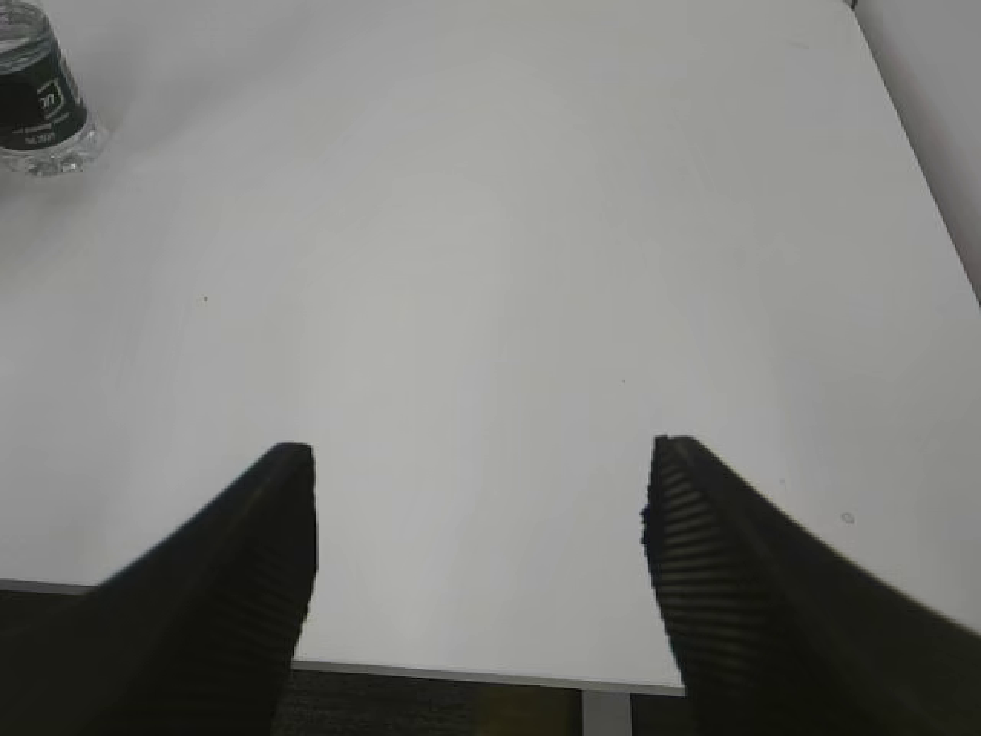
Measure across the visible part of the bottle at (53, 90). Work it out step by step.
Real span ≈ 9.1 cm
Edges: (53, 32), (53, 174)
Span in the image = 174 - 32 = 142 px
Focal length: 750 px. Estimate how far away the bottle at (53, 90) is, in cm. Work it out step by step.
Depth = focal length * real span / span in the image = 750 * 9.1 / 142 = 48.1 cm
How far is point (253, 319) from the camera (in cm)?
43.3
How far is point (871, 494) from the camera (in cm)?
39.3
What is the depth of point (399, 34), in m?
0.599
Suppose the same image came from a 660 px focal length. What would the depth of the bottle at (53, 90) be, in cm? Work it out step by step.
Depth = focal length * real span / span in the image = 660 * 9.1 / 142 = 42.3 cm
